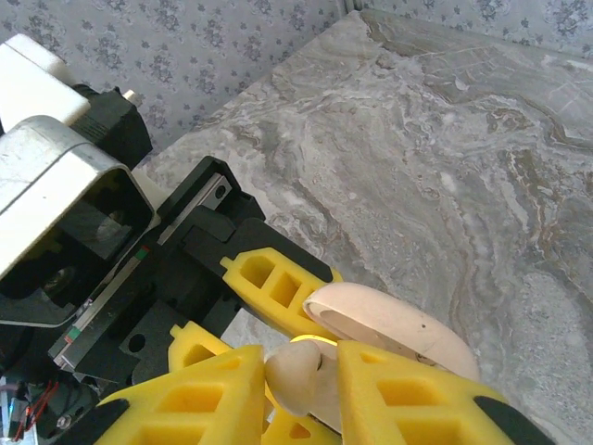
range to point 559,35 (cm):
50
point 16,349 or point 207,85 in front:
point 16,349
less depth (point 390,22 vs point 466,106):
point 466,106
